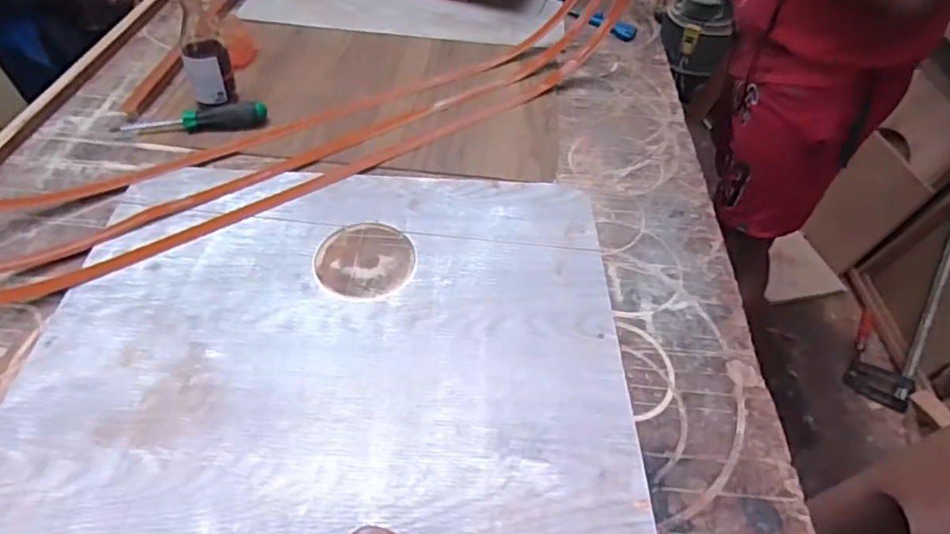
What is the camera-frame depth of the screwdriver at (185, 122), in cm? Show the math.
Opposite edges: (112, 129), (267, 117)
True size across the line of sight ≈ 22.2 cm
Size in pixels = √((267 − 112)² + (129 − 117)²) = 155 px
Focal length ≈ 610 px
Depth = focal length × true size / size in pixels = 610 × 22.2 / 155 = 87.4 cm
